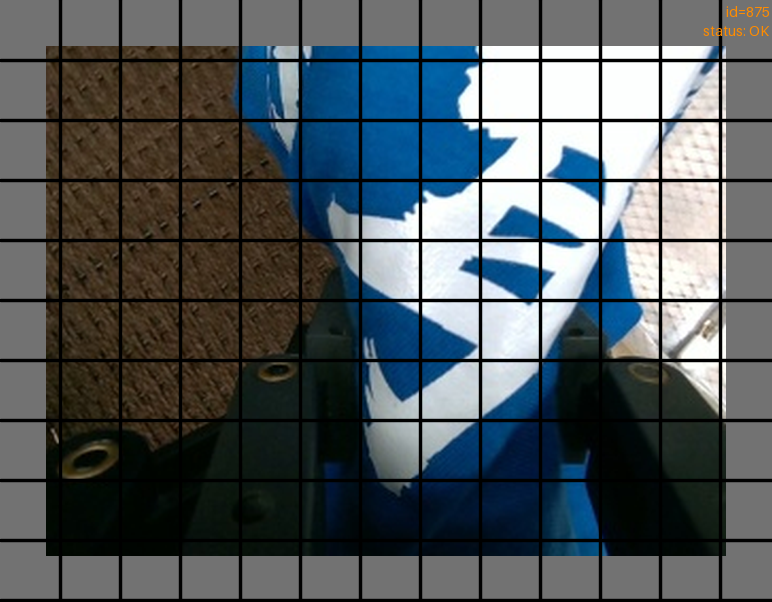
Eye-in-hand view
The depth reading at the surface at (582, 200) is 6.2 centimeters.
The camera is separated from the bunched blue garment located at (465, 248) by 6.5 centimeters.
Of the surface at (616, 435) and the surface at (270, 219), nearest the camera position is the surface at (616, 435).
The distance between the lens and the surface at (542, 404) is 7.4 centimeters.
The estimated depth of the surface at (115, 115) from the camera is 29.1 centimeters.
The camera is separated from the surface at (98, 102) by 29.1 centimeters.
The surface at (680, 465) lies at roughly 5.4 centimeters from the camera.
